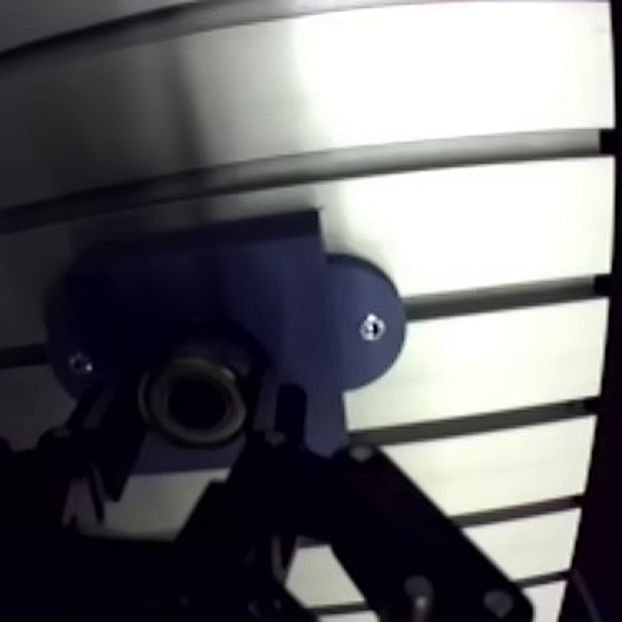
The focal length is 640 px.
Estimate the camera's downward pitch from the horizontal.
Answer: 64°
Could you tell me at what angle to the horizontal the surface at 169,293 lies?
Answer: 2°
